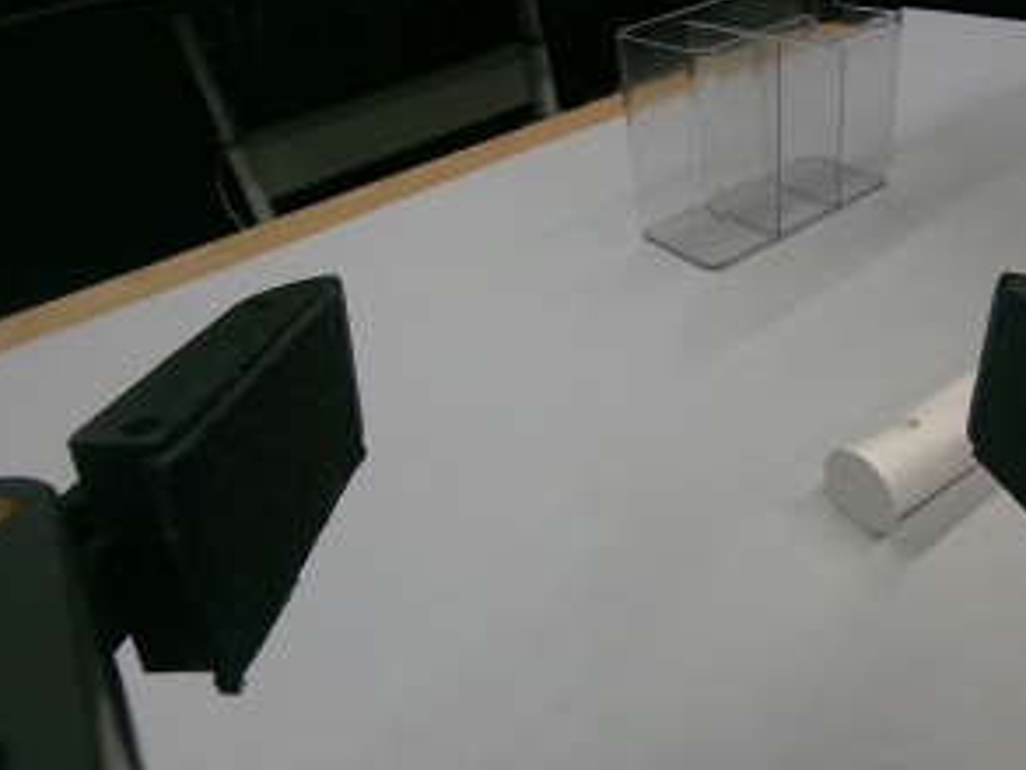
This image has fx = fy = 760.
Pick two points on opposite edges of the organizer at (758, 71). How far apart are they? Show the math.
Actual size ≈ 13.3 cm
Opposite edges: (631, 160), (895, 77)
Size in pixels = √((895 - 631)² + (160 - 77)²) = 277 px
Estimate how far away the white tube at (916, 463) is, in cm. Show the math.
Actual size ≈ 2.3 cm
Opposite edges: (894, 425), (934, 494)
Size in pixels = √((934 - 894)² + (494 - 425)²) = 80 px
Distance = focal length × actual size / size in pixels = 760 × 2.3 / 80 = 21.8 cm
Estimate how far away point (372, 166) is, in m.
1.860
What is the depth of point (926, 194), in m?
0.391
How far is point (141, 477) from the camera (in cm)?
6.1
